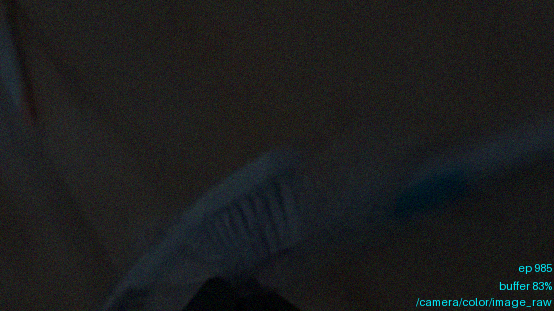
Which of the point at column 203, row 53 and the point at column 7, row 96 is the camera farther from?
The more distant is the point at column 7, row 96.
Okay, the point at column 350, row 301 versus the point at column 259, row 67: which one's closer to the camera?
The point at column 350, row 301.
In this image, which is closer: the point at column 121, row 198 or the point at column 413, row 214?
the point at column 413, row 214
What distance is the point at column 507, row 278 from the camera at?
The point at column 507, row 278 sits about 12.0 cm away.
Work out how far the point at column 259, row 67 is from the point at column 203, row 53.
My estimate is 2.7 cm.
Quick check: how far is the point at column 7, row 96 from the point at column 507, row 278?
My estimate is 28.2 cm.
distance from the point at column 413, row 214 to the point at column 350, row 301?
They're about 2.7 cm apart.
